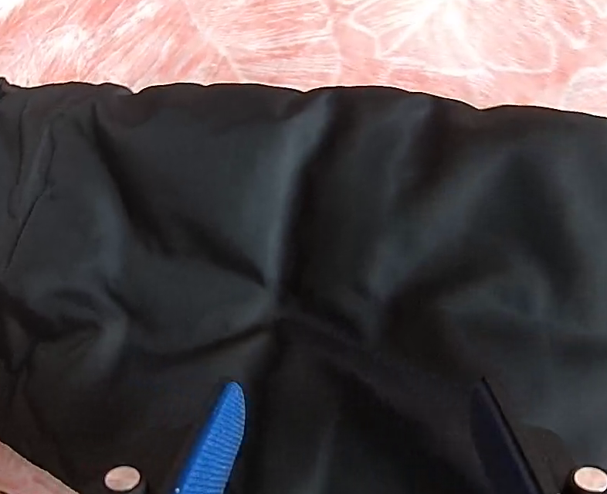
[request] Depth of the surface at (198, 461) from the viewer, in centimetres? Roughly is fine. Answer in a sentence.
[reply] The surface at (198, 461) is at a depth of 9 cm.
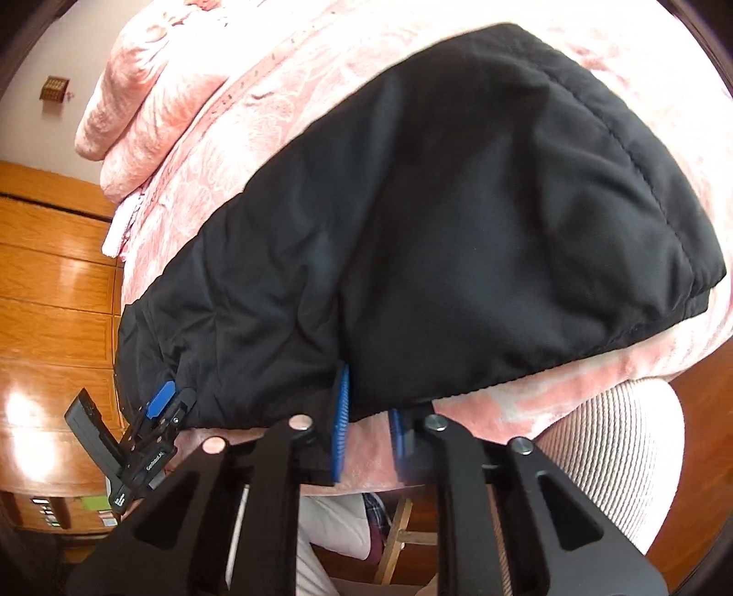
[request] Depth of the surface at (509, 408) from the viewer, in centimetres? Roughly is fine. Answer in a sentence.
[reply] The surface at (509, 408) is at a depth of 11 cm.
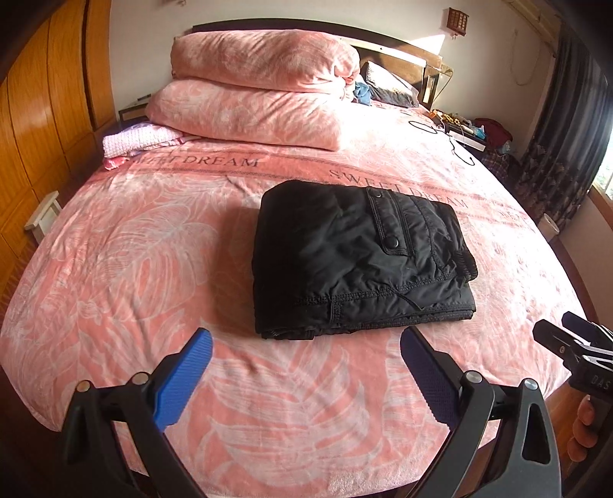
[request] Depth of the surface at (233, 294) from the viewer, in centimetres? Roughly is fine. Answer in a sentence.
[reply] The surface at (233, 294) is at a depth of 32 cm.
